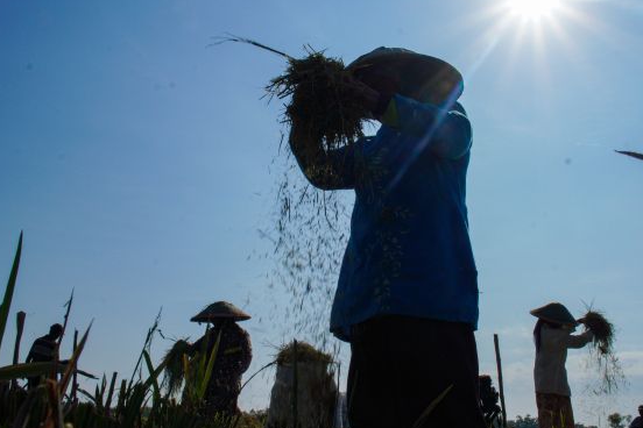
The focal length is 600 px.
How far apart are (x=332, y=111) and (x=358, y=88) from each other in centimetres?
22

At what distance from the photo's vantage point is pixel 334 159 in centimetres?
280

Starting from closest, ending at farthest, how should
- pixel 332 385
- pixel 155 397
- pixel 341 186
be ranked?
1. pixel 155 397
2. pixel 332 385
3. pixel 341 186

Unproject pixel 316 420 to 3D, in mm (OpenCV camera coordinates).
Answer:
(-14, 626, 1839)

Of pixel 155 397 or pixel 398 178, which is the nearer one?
pixel 155 397

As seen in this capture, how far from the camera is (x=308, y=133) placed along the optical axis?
2.85m

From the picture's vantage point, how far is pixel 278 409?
627 centimetres

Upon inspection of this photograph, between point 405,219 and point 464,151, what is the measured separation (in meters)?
0.41

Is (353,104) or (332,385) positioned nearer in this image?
(332,385)

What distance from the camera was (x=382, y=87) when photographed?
2.74 meters

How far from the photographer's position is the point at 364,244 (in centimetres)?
256

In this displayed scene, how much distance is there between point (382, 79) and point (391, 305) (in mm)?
1104

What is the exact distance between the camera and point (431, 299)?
229cm

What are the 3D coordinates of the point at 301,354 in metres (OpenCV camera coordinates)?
(-0.21, 1.50, 6.46)

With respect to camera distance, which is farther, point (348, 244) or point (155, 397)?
point (348, 244)

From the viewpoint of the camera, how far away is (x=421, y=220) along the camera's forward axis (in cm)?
246

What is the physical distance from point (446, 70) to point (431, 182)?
2.26 feet

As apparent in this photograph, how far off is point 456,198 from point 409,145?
31 cm

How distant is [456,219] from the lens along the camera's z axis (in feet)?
8.21

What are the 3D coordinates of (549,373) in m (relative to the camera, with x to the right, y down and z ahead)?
(2.62, 1.83, 6.85)

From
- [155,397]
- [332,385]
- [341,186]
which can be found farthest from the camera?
[341,186]

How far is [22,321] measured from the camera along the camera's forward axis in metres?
1.07

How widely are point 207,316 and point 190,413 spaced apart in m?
5.34
